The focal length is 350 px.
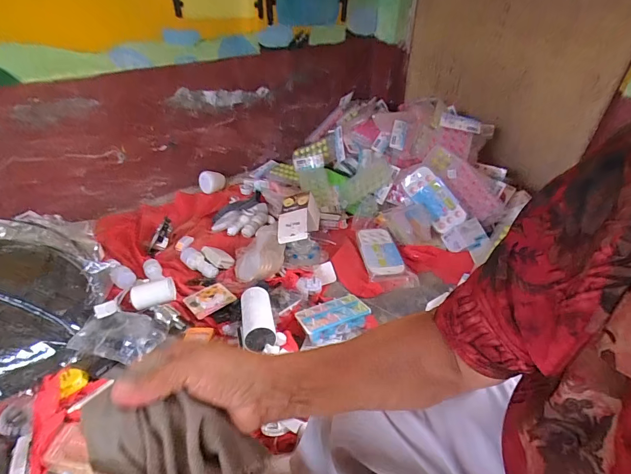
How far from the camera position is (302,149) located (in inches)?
65.20

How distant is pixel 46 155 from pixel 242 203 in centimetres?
67.0

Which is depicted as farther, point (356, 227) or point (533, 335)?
point (356, 227)

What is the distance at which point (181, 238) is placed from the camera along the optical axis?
48.89 inches

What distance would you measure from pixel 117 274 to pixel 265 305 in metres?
0.490

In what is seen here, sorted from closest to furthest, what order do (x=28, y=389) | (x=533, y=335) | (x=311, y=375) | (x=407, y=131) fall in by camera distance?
1. (x=533, y=335)
2. (x=311, y=375)
3. (x=28, y=389)
4. (x=407, y=131)

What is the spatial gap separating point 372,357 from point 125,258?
1.144 meters

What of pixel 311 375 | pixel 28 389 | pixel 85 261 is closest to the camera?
pixel 311 375

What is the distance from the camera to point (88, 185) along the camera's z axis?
1.309m

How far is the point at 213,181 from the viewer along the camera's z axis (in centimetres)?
154.2

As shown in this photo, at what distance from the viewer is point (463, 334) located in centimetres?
30.9

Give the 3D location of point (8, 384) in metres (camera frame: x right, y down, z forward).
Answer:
(-0.685, 0.329, 0.783)

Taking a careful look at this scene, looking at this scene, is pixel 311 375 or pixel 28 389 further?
pixel 28 389

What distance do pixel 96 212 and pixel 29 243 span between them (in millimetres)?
368

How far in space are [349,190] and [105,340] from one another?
39.90 inches

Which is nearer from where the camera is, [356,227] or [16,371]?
[16,371]

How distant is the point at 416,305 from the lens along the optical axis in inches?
43.15

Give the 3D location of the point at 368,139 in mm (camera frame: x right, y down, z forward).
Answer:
(239, -438, 1583)

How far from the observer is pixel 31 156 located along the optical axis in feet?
3.835

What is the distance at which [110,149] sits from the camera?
50.96 inches

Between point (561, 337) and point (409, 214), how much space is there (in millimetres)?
1123

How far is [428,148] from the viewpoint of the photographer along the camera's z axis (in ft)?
4.763

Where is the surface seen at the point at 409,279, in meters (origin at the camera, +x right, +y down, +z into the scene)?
(0.306, 0.138, 1.147)
